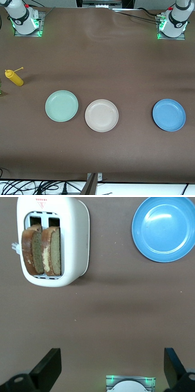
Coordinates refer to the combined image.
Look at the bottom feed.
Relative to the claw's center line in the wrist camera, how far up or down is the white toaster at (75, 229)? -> Up by 168mm
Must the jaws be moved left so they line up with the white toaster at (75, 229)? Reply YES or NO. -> YES
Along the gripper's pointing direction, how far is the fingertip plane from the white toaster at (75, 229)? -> 246mm
